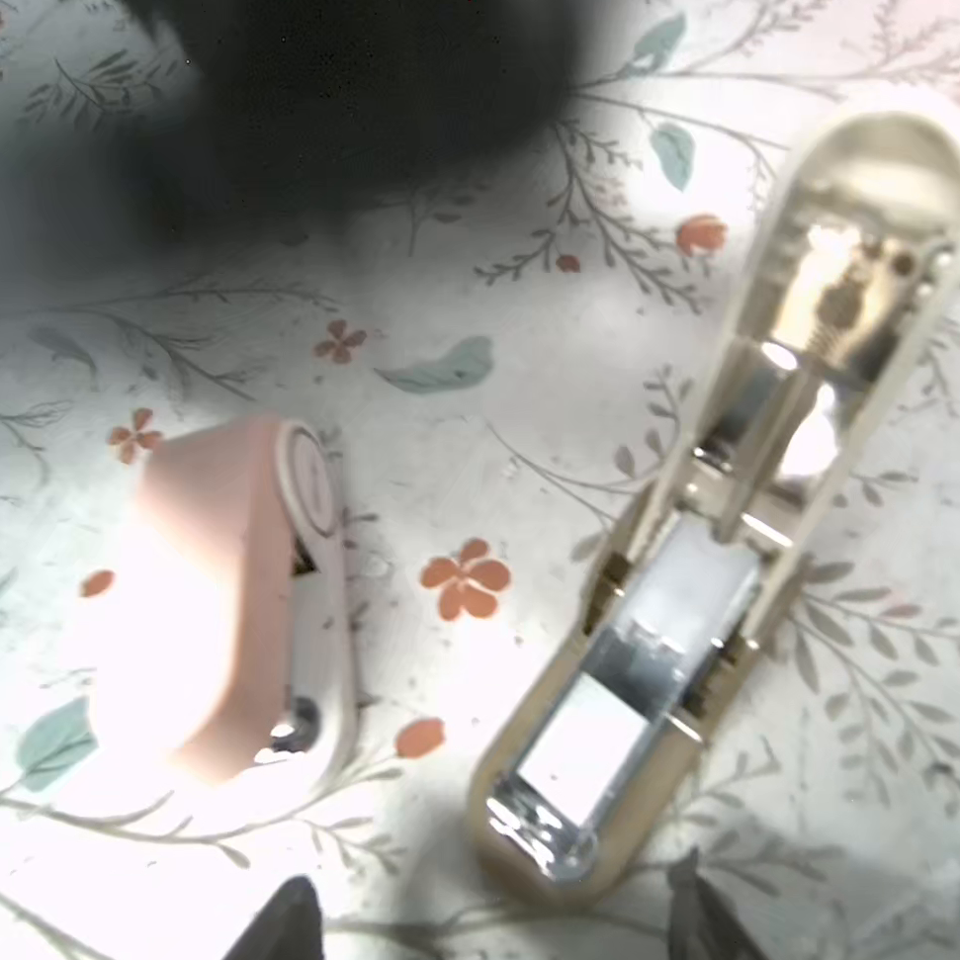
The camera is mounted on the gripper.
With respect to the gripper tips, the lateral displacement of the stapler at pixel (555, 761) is 0.010 meters right.
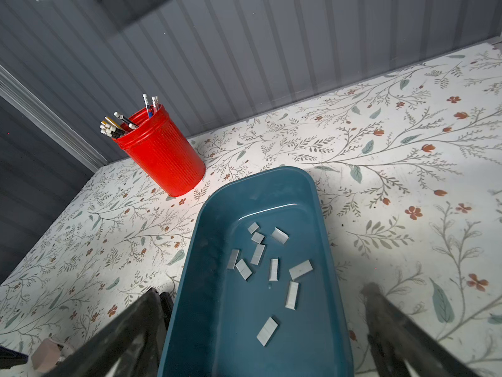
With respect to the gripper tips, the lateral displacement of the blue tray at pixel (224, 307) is 0.045 meters left.
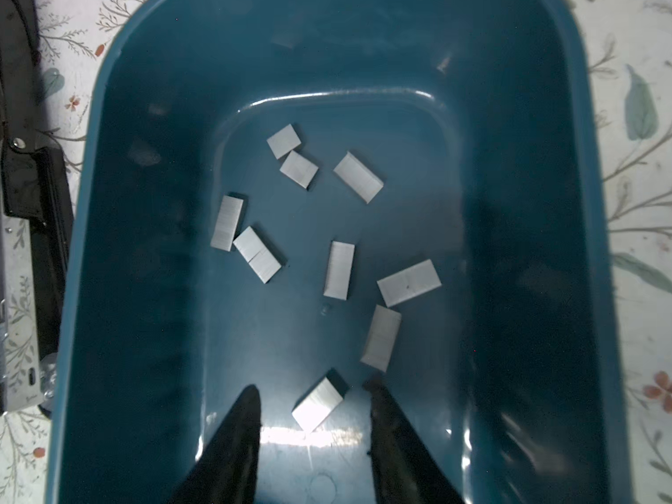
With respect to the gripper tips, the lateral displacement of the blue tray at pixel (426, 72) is 0.057 meters right.
